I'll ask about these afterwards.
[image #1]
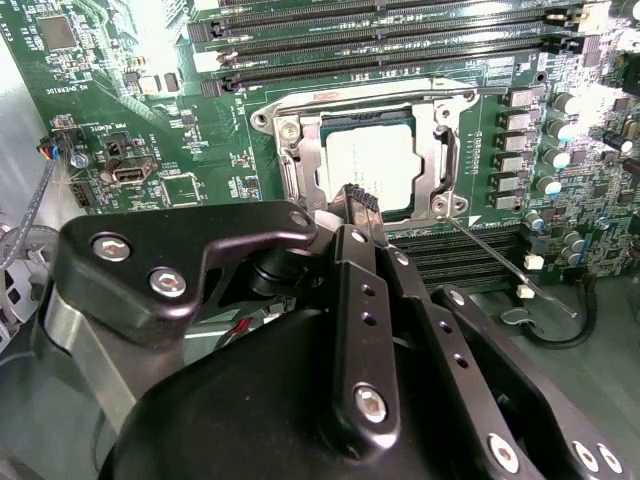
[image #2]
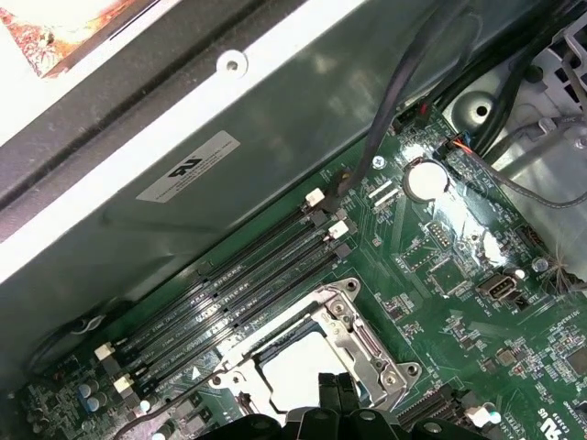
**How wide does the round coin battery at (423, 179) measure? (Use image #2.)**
2.4 centimeters

